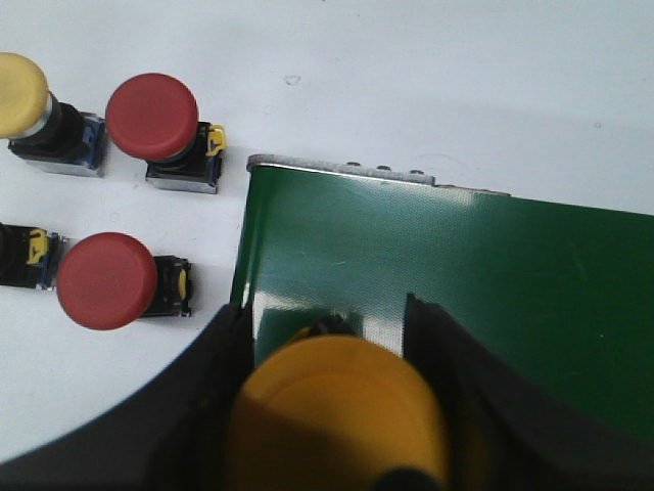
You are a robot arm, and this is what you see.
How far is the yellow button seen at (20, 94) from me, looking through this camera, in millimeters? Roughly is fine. 209mm
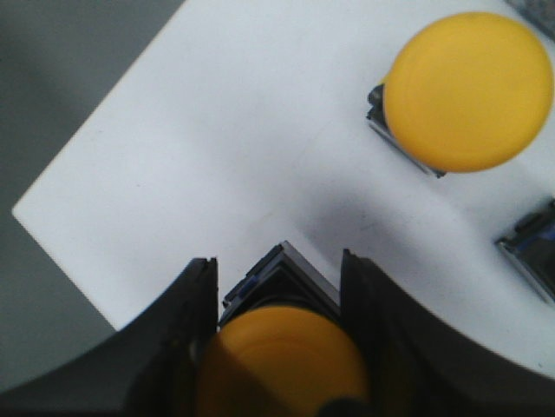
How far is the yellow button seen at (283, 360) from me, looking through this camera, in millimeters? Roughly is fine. 90mm
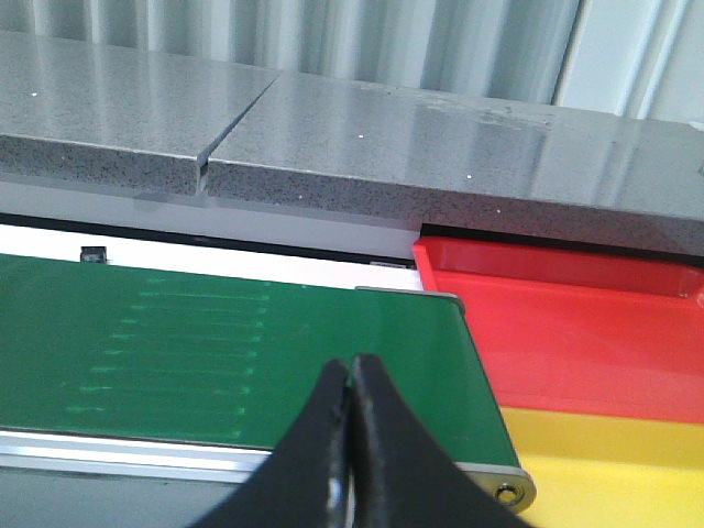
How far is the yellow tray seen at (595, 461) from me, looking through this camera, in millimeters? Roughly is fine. 350mm
